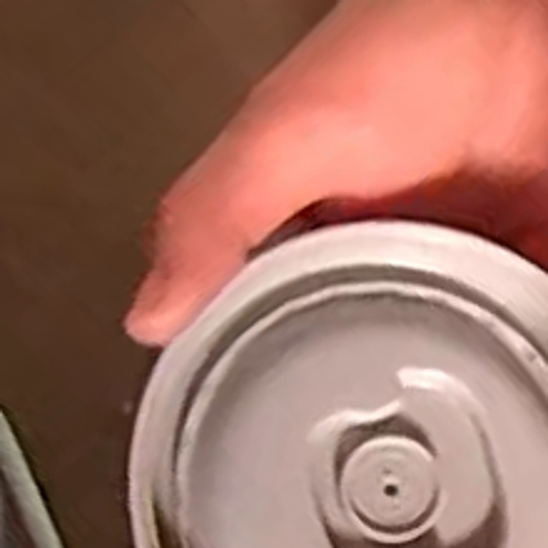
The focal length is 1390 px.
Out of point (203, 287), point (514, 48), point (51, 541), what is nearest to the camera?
point (203, 287)

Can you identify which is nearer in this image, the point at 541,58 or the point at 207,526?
the point at 207,526

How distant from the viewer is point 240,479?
0.953ft

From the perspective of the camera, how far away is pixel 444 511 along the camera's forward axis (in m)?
0.296

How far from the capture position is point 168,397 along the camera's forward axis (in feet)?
0.971

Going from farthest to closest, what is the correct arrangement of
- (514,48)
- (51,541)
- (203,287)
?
(51,541) → (514,48) → (203,287)

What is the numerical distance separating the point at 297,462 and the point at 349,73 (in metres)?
0.082

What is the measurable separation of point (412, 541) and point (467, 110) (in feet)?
0.317

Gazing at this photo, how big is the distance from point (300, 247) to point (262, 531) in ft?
0.199

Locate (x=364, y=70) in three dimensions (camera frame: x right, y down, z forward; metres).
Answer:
(0.019, -0.042, 0.295)

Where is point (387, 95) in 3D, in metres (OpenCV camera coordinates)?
(0.024, -0.037, 0.297)

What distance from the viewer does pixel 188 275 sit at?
0.920 ft

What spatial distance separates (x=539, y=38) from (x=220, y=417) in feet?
0.378

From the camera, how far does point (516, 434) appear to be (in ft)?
0.984

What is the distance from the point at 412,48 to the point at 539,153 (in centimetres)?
5.0

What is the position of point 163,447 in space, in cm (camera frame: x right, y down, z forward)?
(-2.3, 3.6, 29.3)

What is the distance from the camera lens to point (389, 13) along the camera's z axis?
300mm

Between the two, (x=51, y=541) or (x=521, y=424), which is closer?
(x=521, y=424)

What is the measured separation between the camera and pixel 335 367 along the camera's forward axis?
301 mm

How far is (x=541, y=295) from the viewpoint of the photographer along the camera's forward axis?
0.987ft

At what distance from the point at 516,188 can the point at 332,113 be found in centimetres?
6.2

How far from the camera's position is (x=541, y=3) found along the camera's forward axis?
0.325 m
